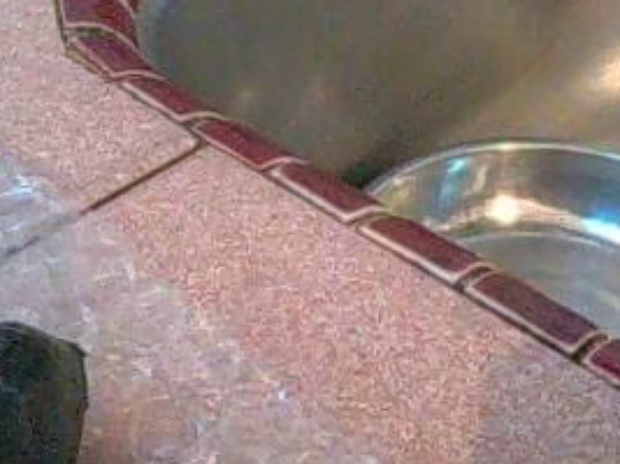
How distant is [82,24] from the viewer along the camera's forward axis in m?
0.192

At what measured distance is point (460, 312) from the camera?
126mm

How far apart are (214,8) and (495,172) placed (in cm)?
14.4

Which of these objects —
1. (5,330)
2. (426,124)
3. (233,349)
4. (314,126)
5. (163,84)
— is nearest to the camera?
(5,330)

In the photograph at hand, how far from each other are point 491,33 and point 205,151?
0.247 meters

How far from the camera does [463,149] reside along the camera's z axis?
1.159 ft

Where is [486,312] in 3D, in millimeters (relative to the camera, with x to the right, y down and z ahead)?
(24, 11, 126)

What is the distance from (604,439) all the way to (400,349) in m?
0.028

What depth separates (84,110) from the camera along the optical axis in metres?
0.167

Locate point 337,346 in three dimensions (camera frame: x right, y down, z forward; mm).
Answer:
(4, 15, 121)

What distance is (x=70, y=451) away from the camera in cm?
8.9

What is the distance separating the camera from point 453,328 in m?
0.123

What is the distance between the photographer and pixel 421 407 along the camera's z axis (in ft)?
0.369

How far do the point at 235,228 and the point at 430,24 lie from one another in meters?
0.225

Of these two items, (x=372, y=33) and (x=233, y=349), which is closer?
(x=233, y=349)

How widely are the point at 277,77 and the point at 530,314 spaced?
6.85 inches

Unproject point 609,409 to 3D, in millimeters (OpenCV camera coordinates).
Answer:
(37, 22, 112)

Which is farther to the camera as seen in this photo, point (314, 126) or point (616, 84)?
point (616, 84)

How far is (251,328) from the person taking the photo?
124 millimetres

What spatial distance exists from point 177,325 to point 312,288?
0.064 feet

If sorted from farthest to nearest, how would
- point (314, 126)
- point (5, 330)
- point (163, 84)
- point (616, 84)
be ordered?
point (616, 84), point (314, 126), point (163, 84), point (5, 330)

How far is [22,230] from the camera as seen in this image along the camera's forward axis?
5.54 inches
